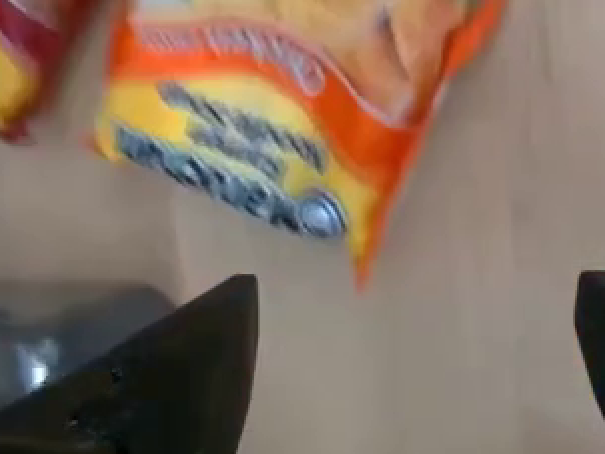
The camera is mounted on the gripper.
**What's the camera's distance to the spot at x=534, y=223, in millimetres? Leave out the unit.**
222

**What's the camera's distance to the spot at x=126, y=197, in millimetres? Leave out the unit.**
292

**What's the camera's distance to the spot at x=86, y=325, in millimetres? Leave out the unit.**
273

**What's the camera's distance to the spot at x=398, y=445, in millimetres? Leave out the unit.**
257

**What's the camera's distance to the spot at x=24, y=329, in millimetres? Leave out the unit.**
297

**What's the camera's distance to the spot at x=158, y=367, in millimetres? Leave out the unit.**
73

